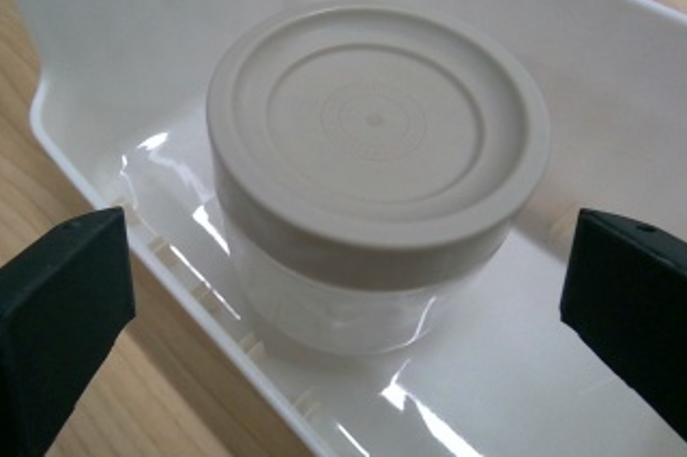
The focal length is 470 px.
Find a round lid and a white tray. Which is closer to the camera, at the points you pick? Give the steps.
Round lid: at (378, 119), depth ≈ 11.5 cm
White tray: at (138, 9), depth ≈ 17.8 cm
Comparison: 11.5 < 17.8
Answer: round lid
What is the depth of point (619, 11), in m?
0.141
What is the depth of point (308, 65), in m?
0.123
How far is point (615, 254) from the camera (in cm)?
7.8
